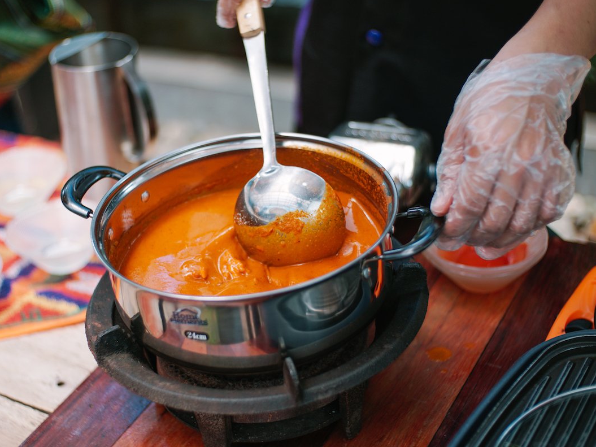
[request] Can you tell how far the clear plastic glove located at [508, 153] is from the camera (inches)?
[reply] 26.5
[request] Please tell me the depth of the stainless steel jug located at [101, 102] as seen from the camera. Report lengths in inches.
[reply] 40.1
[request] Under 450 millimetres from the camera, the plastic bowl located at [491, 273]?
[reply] nope
